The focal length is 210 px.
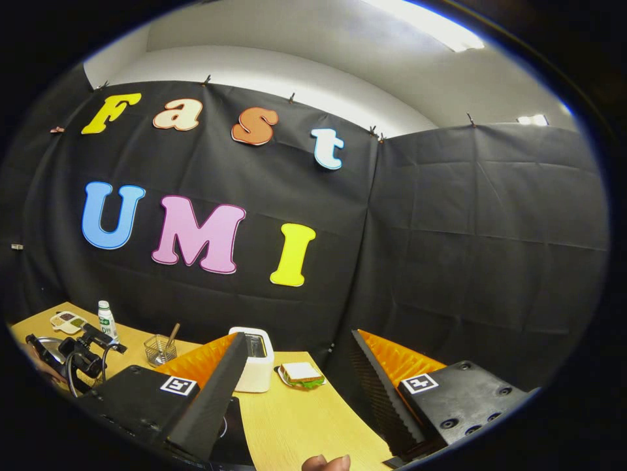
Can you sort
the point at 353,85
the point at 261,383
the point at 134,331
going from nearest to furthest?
1. the point at 261,383
2. the point at 134,331
3. the point at 353,85

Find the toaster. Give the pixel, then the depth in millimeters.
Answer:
(256, 358), 422 millimeters

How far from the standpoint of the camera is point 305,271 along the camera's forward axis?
38.36 inches

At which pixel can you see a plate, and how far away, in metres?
(281, 376), 0.521 metres

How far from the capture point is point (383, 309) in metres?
0.911

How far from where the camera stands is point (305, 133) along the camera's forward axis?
1.023 metres

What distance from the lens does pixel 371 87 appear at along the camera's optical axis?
5.639 ft

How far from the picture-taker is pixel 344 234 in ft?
3.513

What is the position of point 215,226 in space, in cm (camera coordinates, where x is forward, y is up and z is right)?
(81.3, 4.4, -41.2)

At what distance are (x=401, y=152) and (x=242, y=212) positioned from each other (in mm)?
1002

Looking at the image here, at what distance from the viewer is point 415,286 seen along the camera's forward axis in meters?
0.842

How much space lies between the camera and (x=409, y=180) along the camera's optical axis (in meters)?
1.027

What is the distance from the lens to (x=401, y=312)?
0.842 m

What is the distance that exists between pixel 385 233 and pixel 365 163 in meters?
0.511

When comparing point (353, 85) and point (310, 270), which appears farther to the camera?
point (353, 85)

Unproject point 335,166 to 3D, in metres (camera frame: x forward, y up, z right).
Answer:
(1.077, 0.422, 0.123)

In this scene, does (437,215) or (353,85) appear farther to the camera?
(353,85)

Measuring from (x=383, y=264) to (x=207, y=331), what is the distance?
36.08 inches

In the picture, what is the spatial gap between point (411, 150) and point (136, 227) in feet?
4.906
